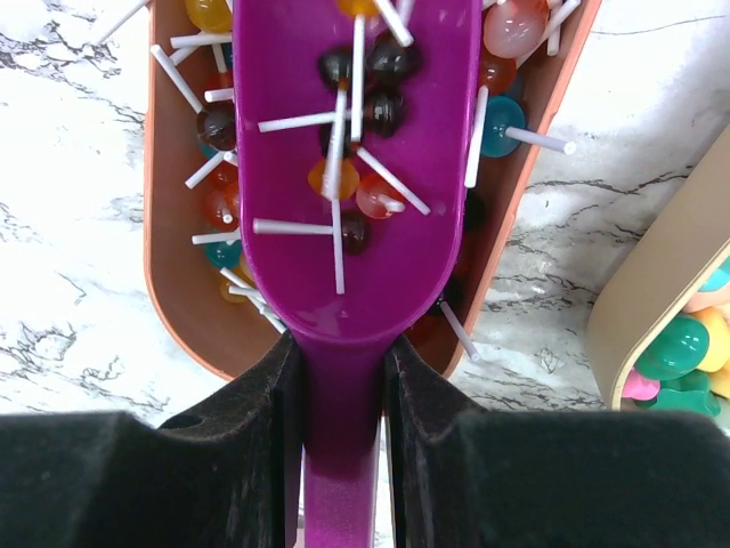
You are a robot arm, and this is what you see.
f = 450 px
Distance between point (581, 112) and point (187, 418) please
I need it in millimetres.
=> 138 mm.
Distance between point (354, 292) and point (76, 364) please
I need it in millimetres.
=> 179 mm.
Distance between point (703, 72) and point (184, 57) please
I need it in millimetres.
=> 146 mm.
Need depth of point (187, 418) from the camera. I need it in millimetres.
=> 78 mm.
Which is nearer to us in this shot, point (76, 364) or point (184, 57)?
=> Point (184, 57).
Camera-to-point (581, 112) range in millimetres?
=> 138 mm.
